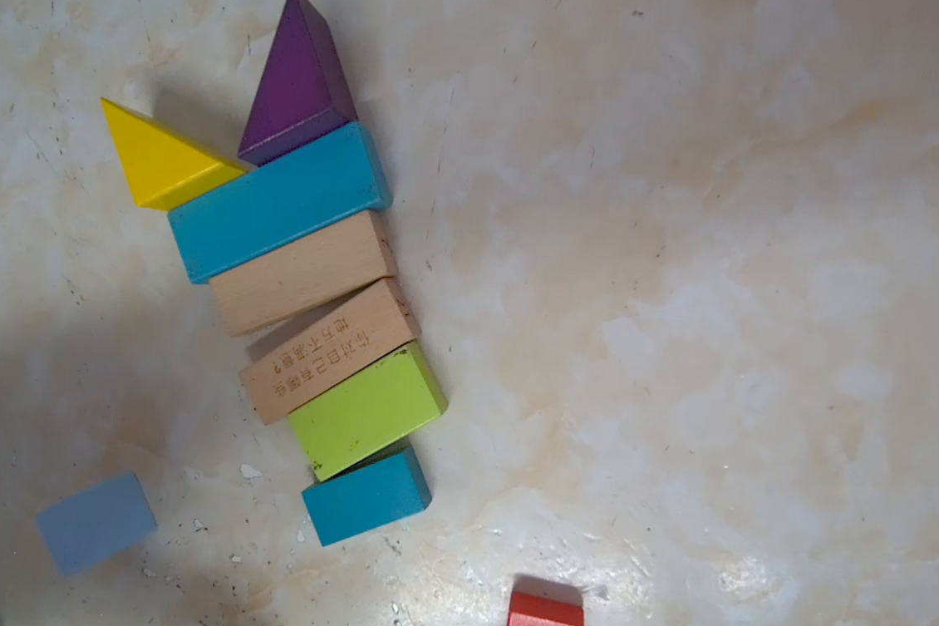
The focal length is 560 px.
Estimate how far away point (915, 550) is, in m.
0.206
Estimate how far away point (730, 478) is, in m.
0.216
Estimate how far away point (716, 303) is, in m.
0.209
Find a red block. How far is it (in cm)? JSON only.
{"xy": [544, 625], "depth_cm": 22.4}
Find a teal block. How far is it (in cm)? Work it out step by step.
Position in the image: (322, 182)
Opposite edges: (177, 244), (379, 160)
Apparent span = √((379 - 177)² + (244 - 160)²) = 219 px
True span ≈ 9.3 cm
Distance from the camera = focal length × true span / apparent span = 560 × 9.3 / 219 = 23.8 cm
